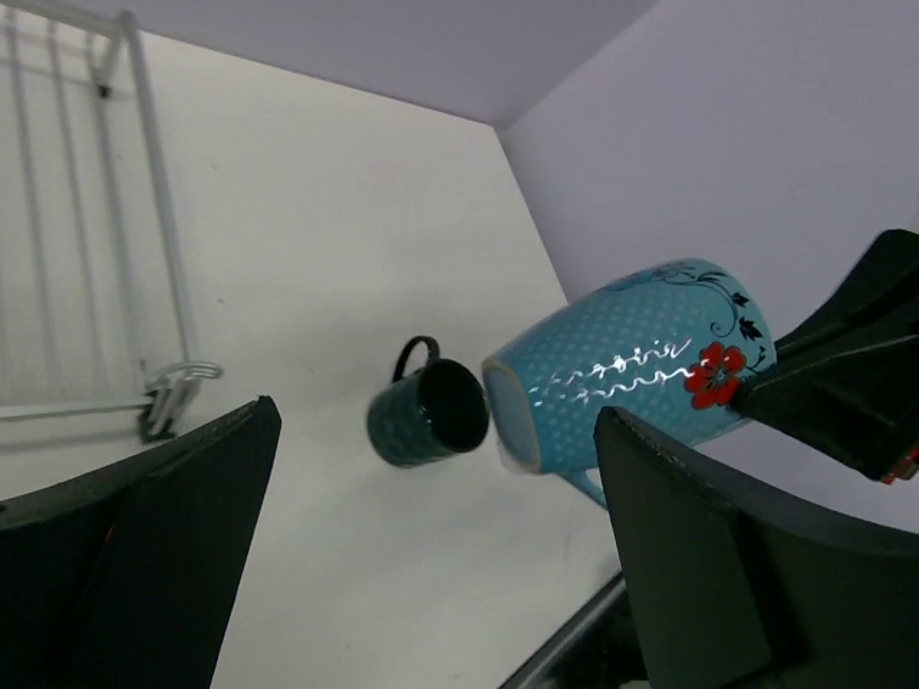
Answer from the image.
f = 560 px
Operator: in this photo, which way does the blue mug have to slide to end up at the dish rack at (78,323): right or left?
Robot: Left
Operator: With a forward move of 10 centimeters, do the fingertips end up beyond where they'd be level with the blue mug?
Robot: Yep
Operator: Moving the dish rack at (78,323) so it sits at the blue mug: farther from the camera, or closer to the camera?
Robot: Closer
